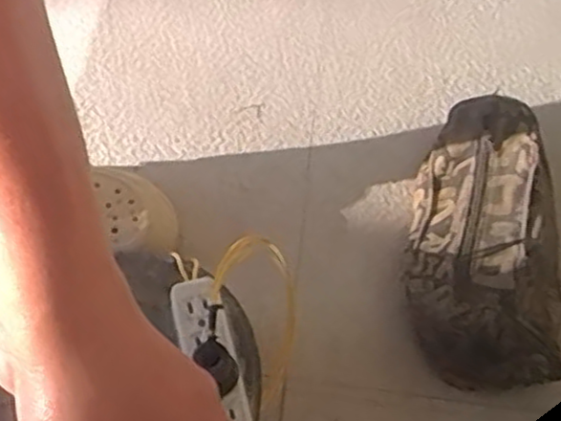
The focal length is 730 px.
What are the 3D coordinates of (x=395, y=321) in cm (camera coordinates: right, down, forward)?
(11.3, 11.0, 71.7)

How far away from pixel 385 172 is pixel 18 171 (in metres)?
0.632

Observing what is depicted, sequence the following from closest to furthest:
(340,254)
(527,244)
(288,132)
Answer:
(527,244), (340,254), (288,132)

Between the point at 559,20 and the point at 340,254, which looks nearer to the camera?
the point at 340,254

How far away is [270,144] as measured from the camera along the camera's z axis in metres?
0.836

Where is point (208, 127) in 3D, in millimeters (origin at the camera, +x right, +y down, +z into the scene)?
(-84, -97, 851)

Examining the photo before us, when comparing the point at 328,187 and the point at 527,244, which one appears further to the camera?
the point at 328,187

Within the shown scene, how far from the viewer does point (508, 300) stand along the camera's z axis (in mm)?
642

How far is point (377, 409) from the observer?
27.44 inches

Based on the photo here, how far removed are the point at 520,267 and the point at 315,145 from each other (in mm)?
274

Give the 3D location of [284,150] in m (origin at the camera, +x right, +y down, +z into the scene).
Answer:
(0.004, -0.068, 0.830)

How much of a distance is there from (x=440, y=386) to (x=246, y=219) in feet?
0.865

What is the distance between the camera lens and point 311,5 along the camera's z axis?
945 millimetres

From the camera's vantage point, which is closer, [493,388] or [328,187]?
[493,388]

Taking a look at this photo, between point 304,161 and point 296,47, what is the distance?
16.9 cm

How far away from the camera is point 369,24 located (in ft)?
3.019

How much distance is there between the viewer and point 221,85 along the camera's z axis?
2.884 ft

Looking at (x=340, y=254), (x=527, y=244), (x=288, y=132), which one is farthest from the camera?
(x=288, y=132)

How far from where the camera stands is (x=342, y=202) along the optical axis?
0.799m

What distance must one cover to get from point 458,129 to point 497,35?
0.224 metres

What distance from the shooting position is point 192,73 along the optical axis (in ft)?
2.911

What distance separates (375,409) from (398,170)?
10.46 inches

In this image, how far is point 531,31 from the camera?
895mm
